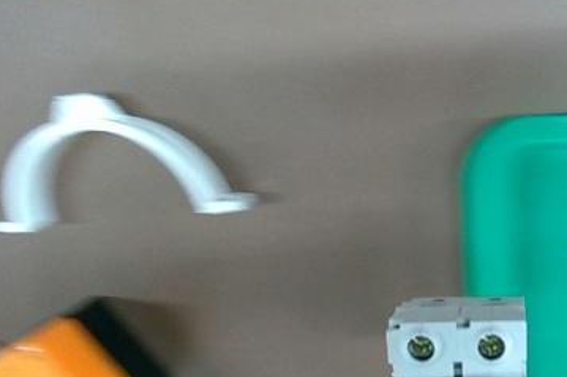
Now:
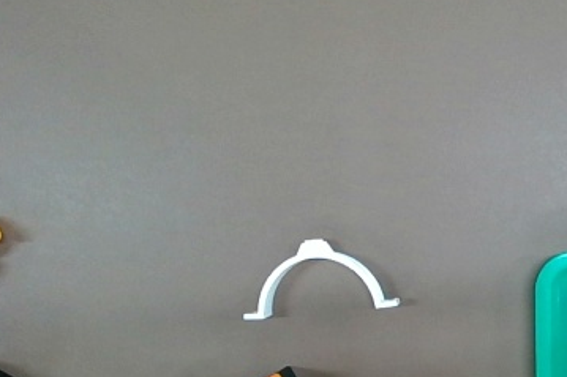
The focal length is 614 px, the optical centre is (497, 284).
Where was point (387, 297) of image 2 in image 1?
[230, 191]
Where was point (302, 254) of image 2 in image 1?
[66, 123]
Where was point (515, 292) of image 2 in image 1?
[441, 180]
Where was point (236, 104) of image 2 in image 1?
out of view
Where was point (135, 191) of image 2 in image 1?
out of view
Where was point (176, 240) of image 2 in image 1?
out of view
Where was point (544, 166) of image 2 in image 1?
out of view
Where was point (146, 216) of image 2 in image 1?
out of view
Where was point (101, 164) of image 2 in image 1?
out of view
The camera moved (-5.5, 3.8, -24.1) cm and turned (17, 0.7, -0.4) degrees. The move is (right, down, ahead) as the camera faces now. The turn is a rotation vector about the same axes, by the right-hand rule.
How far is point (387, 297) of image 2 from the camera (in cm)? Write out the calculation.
Match in image 1: (230, 191)
Lens distortion: small
Corrected for the turn = (230, 191) rotated by (-17, -0.7, 0.4) degrees = (221, 373)
Disparity in x = 221 − 387 = -166 px
Pixels from centre = 221 − 497 = -276 px
Depth = (focal length × move right − pixels from centre × move ahead) ÷ disparity = (614 × (-5.5) − (-276) × (-24.1)) ÷ (-166) = (-3377 − 6651.6) ÷ (-166) = -10028.6 ÷ (-166) = 60.4 cm
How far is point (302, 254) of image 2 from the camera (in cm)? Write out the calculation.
Match in image 1: (66, 123)
Lens distortion: too large to triangulate
Depth ≈ 59.0 cm
